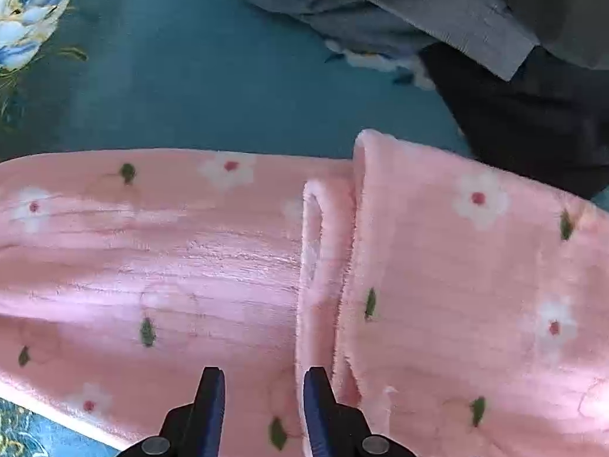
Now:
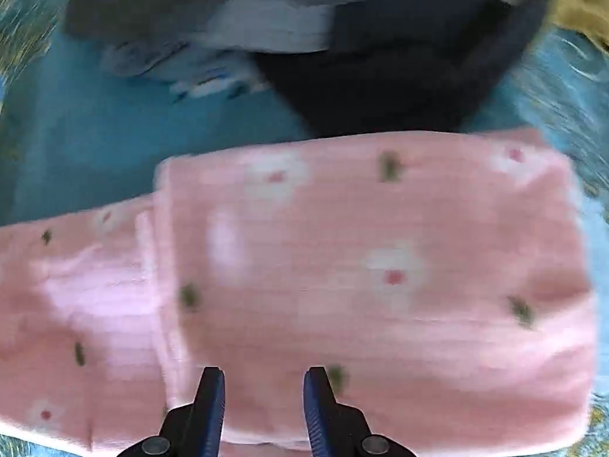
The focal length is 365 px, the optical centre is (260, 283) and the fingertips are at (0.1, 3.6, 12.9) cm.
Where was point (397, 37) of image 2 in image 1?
[570, 101]
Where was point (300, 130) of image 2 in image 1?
[462, 146]
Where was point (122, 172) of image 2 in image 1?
[244, 119]
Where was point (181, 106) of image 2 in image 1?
[332, 68]
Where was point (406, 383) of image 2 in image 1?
[528, 420]
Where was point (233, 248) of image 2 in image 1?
[424, 260]
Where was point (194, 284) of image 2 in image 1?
[378, 288]
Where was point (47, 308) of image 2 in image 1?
[115, 269]
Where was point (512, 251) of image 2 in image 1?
out of view
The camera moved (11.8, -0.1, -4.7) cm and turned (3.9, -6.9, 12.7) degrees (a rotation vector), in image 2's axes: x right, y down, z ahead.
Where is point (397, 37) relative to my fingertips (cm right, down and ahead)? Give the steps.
Match in image 1: (570, 101)
Lens distortion: too large to triangulate
Estimated depth ≈ 19.9 cm
Right of the camera ≈ 9.6 cm
Down from the camera ≈ -17.2 cm
Offset = (right, down, depth) − fingertips = (9.6, -17.2, 19.9) − (0.1, 3.6, 12.9) = (9.5, -20.8, 7.0) cm
Between the fingers? no
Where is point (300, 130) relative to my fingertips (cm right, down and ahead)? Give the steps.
Match in image 1: (462, 146)
Lens distortion: too large to triangulate
Estimated depth ≈ 25.6 cm
Right of the camera ≈ 3.0 cm
Down from the camera ≈ -11.5 cm
Offset = (right, down, depth) − fingertips = (3.0, -11.5, 25.6) − (0.1, 3.6, 12.9) = (2.9, -15.1, 12.7) cm
Between the fingers? no
